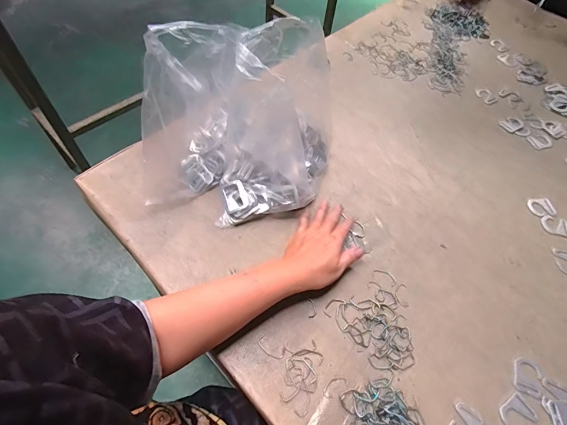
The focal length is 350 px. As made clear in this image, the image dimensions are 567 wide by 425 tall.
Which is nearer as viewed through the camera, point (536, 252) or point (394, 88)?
point (536, 252)

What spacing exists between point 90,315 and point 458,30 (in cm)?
101.6

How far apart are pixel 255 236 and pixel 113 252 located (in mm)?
1145

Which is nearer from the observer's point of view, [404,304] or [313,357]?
[313,357]

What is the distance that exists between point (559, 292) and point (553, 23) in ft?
2.733

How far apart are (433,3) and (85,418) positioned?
46.66 inches

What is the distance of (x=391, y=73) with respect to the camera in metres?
0.794

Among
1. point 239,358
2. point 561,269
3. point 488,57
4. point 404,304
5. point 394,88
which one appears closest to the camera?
point 239,358

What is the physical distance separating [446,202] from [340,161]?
19.1cm

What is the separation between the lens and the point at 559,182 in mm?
647

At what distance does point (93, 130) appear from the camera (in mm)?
1320

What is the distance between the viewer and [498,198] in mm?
615

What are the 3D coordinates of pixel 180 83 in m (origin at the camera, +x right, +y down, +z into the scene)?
(-0.141, -0.177, 0.473)

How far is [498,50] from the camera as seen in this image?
874 millimetres

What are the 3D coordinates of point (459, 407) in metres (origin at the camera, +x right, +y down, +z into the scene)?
(0.216, 0.240, 0.442)

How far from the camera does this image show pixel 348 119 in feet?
2.246

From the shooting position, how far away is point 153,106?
0.480m

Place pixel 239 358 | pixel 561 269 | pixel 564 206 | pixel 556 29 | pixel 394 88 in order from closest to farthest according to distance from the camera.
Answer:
pixel 239 358, pixel 561 269, pixel 564 206, pixel 394 88, pixel 556 29

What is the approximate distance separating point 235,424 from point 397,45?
0.864 m

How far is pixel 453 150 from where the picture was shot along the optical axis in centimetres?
66.7

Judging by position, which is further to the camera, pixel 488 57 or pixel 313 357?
pixel 488 57

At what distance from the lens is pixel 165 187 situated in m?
0.558

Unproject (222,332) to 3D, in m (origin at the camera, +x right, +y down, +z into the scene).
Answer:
(-0.072, 0.140, 0.414)
